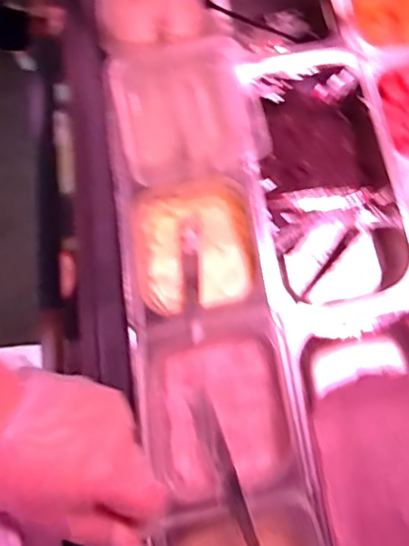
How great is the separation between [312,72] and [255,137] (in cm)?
11.9

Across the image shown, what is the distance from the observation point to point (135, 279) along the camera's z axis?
0.654 m

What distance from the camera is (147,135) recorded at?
0.649 m

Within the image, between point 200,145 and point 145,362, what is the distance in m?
0.250

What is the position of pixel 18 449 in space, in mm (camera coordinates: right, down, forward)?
(-113, 102, 396)

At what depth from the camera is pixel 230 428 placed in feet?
2.115

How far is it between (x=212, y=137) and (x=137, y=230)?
14.4 cm

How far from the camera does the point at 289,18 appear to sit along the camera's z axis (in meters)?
0.759

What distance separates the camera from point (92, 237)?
67.7 cm

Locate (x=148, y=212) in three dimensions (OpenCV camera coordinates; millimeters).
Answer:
(-66, -81, 672)

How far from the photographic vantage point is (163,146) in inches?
25.45

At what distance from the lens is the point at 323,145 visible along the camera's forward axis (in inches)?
26.87

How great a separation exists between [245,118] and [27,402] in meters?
0.390

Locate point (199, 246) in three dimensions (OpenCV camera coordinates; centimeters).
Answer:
(-0.3, -4.0, 68.9)

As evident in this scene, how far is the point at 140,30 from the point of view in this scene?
2.498ft

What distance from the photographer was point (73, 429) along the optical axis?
410mm

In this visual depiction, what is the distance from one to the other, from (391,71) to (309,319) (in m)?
0.338

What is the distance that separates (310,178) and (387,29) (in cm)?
27.9
